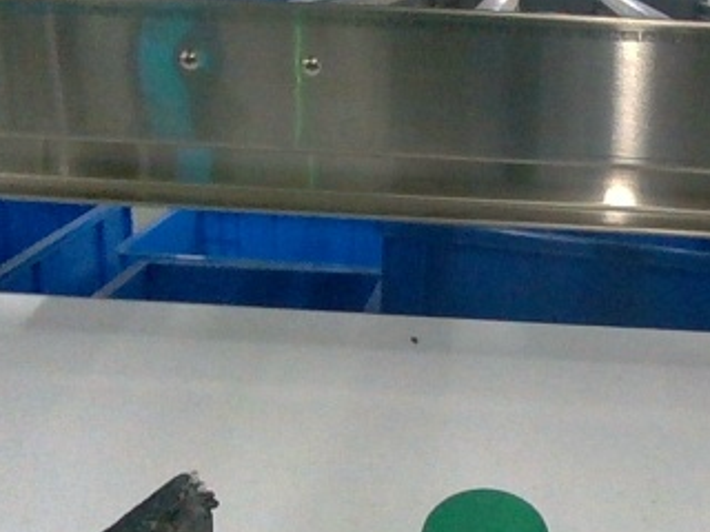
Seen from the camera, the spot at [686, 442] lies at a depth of 39.0 cm.
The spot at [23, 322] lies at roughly 51.2 cm from the camera.
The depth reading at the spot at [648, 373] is 43.8 cm.
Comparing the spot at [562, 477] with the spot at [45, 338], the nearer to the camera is the spot at [562, 477].
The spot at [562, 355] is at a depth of 45.5 cm.
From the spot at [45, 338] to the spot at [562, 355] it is 27.3 cm.
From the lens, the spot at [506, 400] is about 42.6 cm away.
